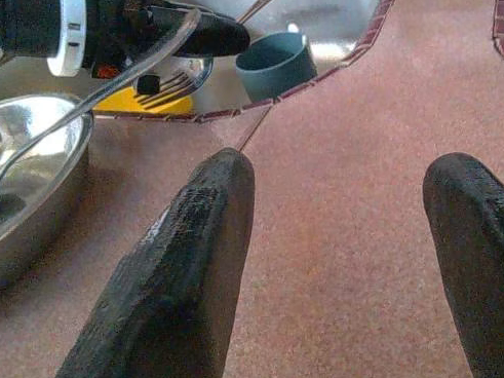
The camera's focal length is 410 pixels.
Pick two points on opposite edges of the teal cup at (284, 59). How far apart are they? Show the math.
True size ~ 7.5 cm
Edge pixels: (241, 81), (308, 47)
Apparent size = sqrt((308 - 241)**2 + (81 - 47)**2) = 75 px
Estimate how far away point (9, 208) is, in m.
0.204
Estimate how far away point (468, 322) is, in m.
0.078
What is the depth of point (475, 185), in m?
0.081
